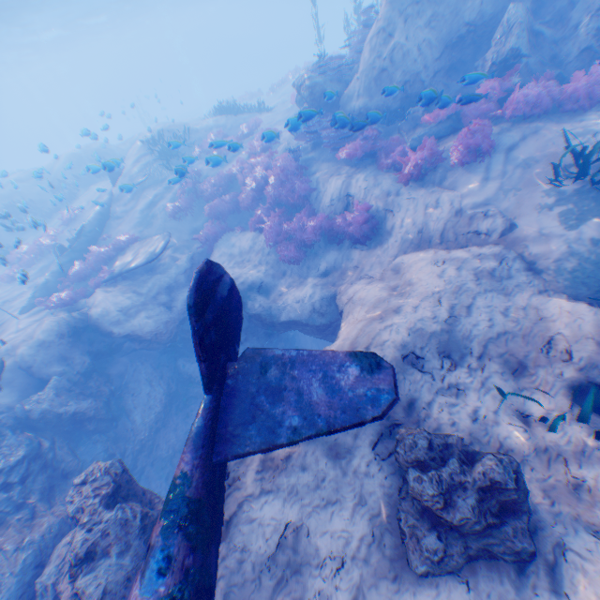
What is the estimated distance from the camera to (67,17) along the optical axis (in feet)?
107

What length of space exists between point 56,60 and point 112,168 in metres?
74.9

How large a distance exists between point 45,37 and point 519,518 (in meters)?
60.6

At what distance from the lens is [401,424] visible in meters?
4.96

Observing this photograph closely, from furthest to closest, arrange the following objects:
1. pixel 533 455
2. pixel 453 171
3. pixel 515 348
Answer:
pixel 453 171
pixel 515 348
pixel 533 455

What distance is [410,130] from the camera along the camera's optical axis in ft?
36.0

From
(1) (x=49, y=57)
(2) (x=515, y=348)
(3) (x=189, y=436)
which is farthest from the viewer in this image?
(1) (x=49, y=57)

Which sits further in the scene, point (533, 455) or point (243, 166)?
point (243, 166)

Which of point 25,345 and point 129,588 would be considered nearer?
point 129,588

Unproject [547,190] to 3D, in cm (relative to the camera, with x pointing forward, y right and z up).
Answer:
(711, 587, 259)

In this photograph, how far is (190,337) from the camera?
12727 millimetres

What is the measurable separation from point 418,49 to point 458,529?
14.0 meters

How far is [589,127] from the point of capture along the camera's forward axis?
7504mm

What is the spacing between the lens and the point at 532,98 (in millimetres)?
8156

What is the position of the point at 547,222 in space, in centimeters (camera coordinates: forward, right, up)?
(681, 563, 176)

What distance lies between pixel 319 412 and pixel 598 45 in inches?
523

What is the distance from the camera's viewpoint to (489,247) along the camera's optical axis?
6.99 meters

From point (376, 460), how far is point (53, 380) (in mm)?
10140

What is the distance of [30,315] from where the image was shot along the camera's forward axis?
1232cm

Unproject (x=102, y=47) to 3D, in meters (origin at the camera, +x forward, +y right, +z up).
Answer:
(62.41, -41.05, 52.56)

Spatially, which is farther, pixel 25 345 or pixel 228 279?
pixel 25 345

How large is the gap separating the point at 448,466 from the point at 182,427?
39.6 ft

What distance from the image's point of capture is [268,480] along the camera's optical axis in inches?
184
